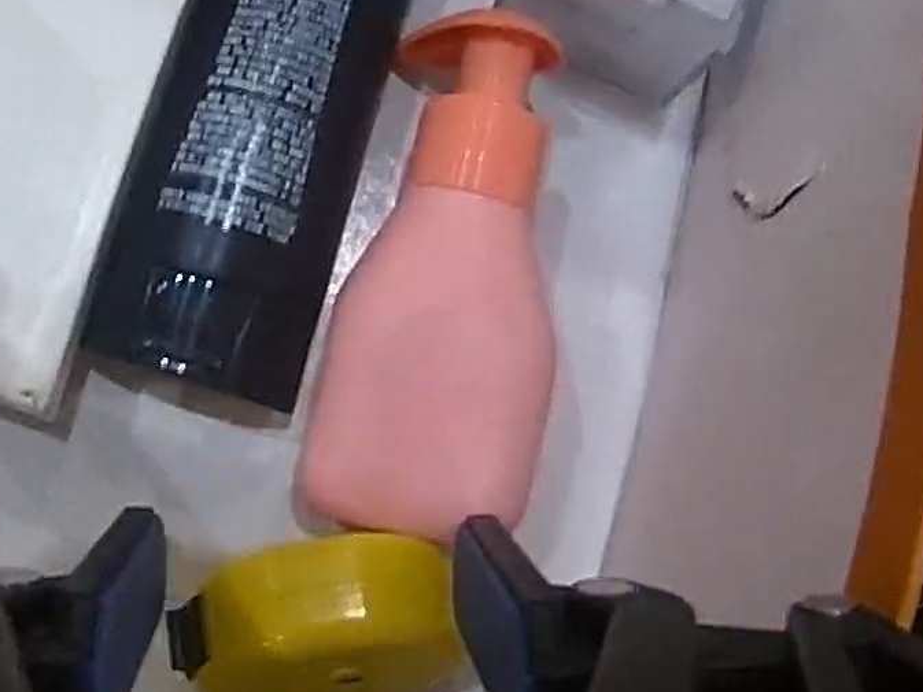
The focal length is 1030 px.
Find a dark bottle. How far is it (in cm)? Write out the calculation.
Pixel: (276, 87)
Edge pixels: (169, 58), (374, 118)
Size in pixels = √((374 - 169)² + (118 - 58)²) = 214 px
Real size ≈ 4.5 cm
Distance from the camera = focal length × real size / size in pixels = 1030 × 4.5 / 214 = 21.7 cm
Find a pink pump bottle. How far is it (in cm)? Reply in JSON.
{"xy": [447, 333], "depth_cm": 20.4}
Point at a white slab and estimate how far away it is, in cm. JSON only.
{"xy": [43, 59], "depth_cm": 20.9}
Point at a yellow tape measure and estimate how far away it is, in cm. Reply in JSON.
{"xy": [317, 628], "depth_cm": 19.0}
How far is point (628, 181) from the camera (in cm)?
23.7
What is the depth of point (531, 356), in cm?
20.5
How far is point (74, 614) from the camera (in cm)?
10.6
